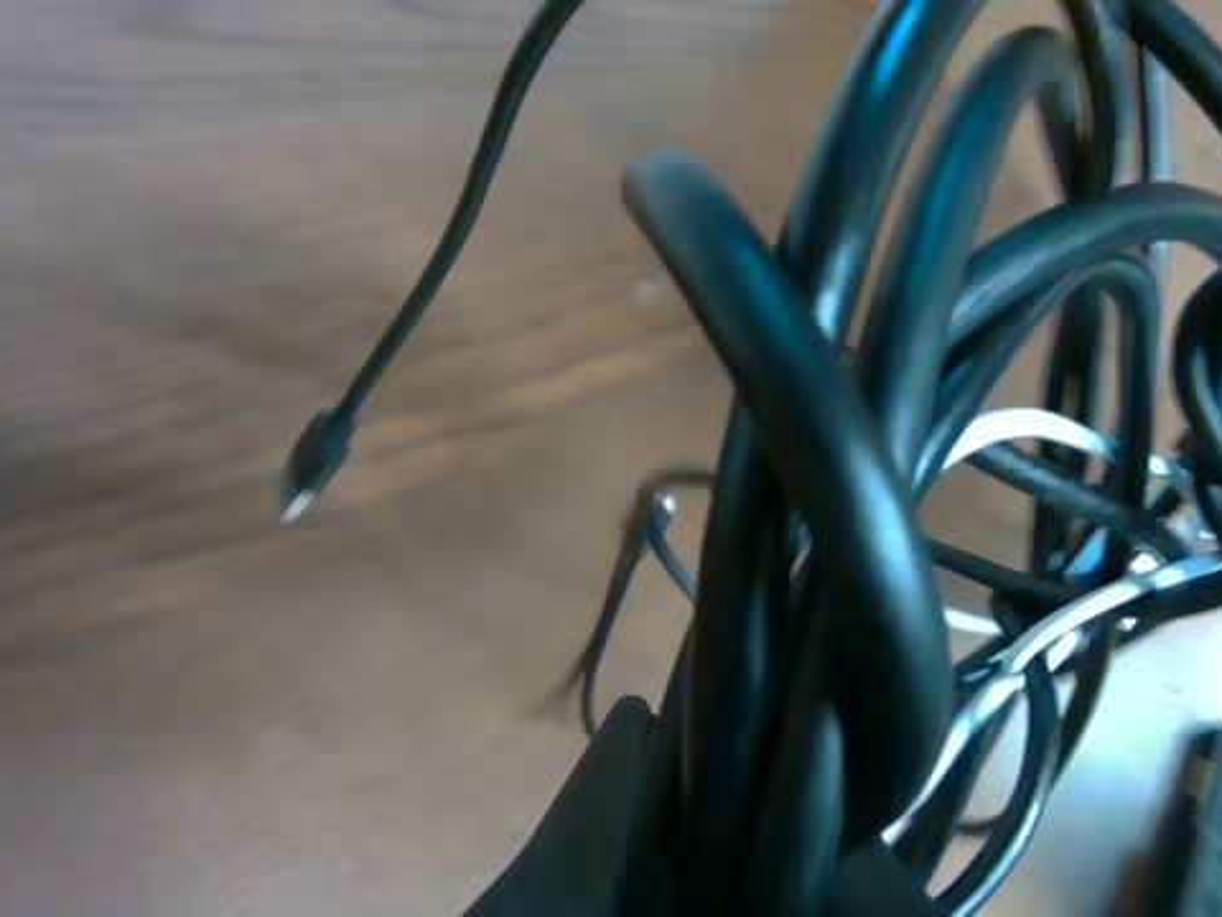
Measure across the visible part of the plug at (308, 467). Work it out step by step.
Actual size ≈ 4.3 cm
Opposite edges: (283, 506), (344, 415)
Apparent size = √((344 − 283)² + (506 − 415)²) = 110 px
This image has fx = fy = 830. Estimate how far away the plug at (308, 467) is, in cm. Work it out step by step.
Depth = focal length × actual size / apparent size = 830 × 4.3 / 110 = 32.4 cm
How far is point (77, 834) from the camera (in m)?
0.23
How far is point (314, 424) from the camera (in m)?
0.32
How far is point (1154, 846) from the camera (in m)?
0.46
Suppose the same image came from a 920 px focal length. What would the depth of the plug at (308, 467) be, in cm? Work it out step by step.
Depth = focal length × actual size / apparent size = 920 × 4.3 / 110 = 36.0 cm
